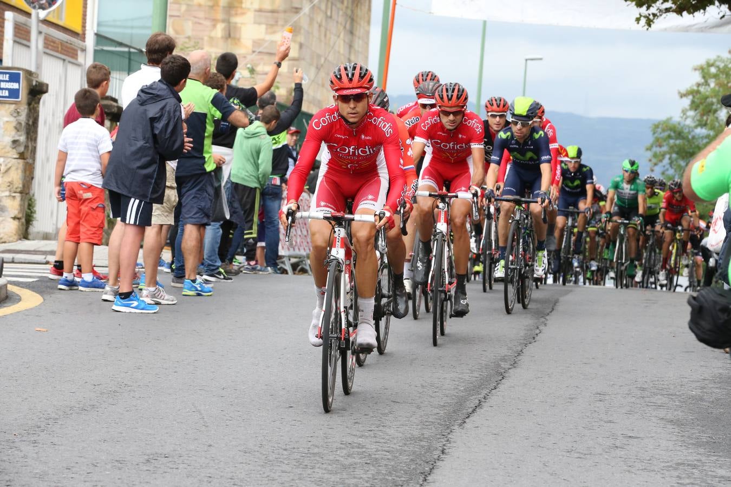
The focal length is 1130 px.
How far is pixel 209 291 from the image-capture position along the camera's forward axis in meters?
11.9

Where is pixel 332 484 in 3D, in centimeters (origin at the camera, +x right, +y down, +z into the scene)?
(-14, 102, 480)

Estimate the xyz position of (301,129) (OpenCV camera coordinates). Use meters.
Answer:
(-1.39, -2.49, 24.67)

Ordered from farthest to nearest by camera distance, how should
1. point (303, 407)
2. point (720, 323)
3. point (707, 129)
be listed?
point (707, 129)
point (303, 407)
point (720, 323)

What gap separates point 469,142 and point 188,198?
2.86 metres

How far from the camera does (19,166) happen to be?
17.0 metres

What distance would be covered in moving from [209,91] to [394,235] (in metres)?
3.02

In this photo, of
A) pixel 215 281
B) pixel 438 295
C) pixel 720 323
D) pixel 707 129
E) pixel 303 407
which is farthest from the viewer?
pixel 707 129

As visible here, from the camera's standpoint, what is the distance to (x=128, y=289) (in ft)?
33.0

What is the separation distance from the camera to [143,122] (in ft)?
32.7

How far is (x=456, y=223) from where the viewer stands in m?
10.1

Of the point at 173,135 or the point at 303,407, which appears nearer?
the point at 303,407

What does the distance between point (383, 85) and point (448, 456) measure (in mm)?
16764

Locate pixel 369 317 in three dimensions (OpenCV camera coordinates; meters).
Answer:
(0.02, 0.47, 7.21)

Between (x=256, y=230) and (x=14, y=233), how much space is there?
437cm

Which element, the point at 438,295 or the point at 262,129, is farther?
the point at 262,129

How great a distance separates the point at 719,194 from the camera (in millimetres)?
4320

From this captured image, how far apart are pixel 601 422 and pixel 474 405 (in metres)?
0.76

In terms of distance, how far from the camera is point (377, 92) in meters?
9.51

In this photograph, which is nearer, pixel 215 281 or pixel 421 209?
pixel 421 209

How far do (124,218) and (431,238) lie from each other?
2712 mm

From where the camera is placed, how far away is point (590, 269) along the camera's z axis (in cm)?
2231

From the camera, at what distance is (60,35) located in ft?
66.4
